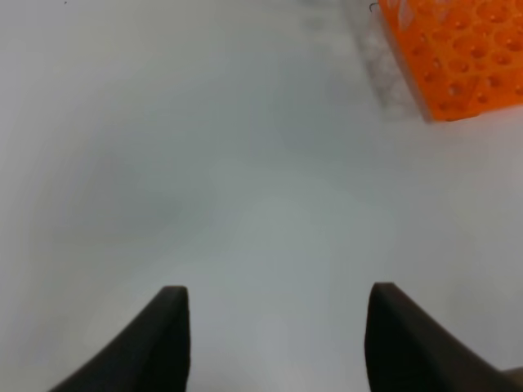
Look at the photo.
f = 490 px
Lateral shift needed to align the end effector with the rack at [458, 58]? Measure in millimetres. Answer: Compared with the fingertips, the rack at [458, 58] sits off to the side by 150 mm right.
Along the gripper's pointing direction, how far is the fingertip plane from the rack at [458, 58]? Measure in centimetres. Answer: Ignoring sideways offset, the rack at [458, 58] is ahead of the fingertips along the approach axis by 30 cm.
